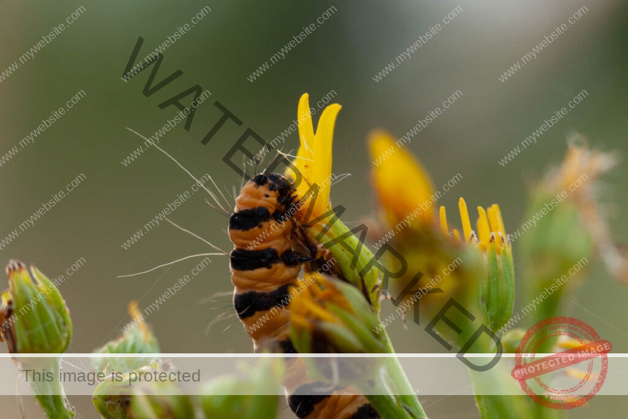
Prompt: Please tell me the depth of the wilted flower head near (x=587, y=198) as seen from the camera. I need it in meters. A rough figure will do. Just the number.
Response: 0.07

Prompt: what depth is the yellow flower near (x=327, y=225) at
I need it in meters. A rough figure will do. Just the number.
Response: 0.06

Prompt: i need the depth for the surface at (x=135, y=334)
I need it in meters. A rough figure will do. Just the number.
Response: 0.07

